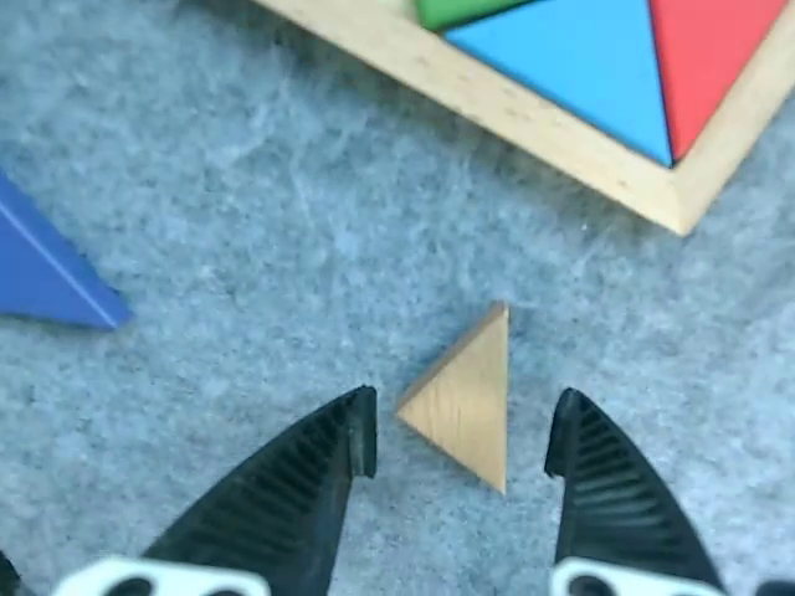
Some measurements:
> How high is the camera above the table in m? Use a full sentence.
The lens's height over the table is 0.115 m.
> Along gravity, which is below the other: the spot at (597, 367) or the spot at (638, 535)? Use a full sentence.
The one that's lower is the spot at (597, 367).
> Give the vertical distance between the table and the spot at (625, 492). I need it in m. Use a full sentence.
Measured up from the table, the spot at (625, 492) is at 0.037 m.
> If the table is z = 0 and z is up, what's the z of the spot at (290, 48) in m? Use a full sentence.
The spot at (290, 48) is 0.000 m above the table.
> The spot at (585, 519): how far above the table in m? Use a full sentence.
Relative to the table, the height of the spot at (585, 519) is 0.044 m.
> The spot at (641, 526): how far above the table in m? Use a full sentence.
The spot at (641, 526) is 0.044 m above the table.
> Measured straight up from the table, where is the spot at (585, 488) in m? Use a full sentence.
The spot at (585, 488) is 0.037 m above the table.
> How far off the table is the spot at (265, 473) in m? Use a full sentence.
Relative to the table, the height of the spot at (265, 473) is 0.036 m.
